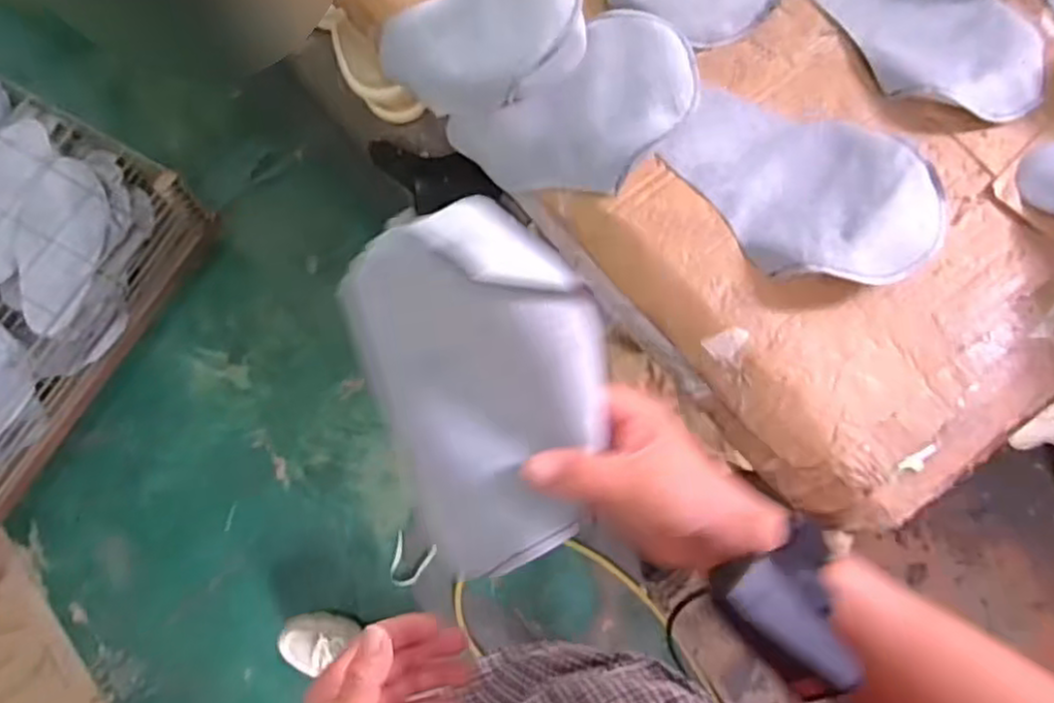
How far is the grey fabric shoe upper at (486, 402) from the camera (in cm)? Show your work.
Opposite edges: (404, 216), (532, 562)
Actual size ≈ 18.5 cm
Size in the image = √((532 − 404)² + (562 − 216)²) = 369 px
Focal length ≈ 730 px
Depth = focal length × actual size / size in the image = 730 × 18.5 / 369 = 36.6 cm
